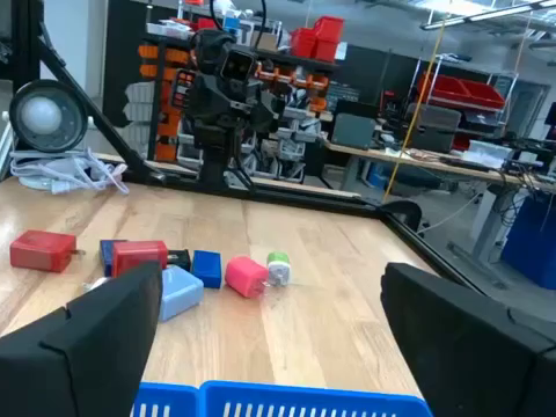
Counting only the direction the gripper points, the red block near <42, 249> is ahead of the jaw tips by 26.7 centimeters.
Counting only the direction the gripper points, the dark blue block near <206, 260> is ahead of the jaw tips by 31.7 centimeters.
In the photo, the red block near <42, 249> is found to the left of the gripper.
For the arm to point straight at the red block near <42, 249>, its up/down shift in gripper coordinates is 12.8 centimeters down.
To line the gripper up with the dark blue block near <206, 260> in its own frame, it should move 4.3 centimeters left and 16.7 centimeters down.
